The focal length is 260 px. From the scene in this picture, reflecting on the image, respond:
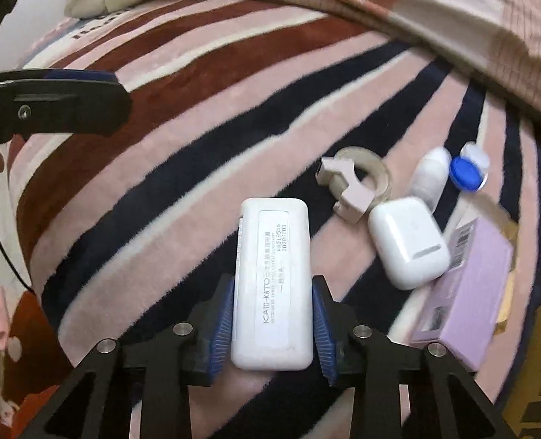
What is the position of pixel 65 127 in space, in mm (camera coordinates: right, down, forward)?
(-67, -30, 60)

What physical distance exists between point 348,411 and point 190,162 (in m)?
0.172

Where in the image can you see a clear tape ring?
(374,170)

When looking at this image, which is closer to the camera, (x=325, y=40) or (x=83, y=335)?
(x=83, y=335)

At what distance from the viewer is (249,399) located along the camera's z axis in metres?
0.099

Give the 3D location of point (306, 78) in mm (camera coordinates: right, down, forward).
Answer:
(33, -131, 212)

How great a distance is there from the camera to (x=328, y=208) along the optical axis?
0.487ft

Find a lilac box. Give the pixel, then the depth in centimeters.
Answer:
[474, 291], 9.9 centimeters

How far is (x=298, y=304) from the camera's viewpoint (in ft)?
0.346

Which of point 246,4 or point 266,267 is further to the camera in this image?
point 246,4

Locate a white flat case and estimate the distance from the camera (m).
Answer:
(272, 287), 0.108 m

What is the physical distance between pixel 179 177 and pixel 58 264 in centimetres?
10.3

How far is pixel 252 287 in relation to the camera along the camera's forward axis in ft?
0.356

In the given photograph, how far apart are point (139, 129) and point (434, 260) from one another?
219 mm

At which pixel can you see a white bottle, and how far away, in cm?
(430, 175), 14.6 cm

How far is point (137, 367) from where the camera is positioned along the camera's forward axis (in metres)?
0.061

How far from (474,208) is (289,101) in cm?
17.3

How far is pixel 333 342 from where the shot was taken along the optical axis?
7.3cm

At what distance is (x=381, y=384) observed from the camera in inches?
2.07

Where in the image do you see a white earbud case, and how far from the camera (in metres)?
[407,241], 0.124 metres

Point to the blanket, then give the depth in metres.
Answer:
(194, 108), 0.185 metres

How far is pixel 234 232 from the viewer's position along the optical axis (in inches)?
5.47

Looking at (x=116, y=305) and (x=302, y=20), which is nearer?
(x=116, y=305)
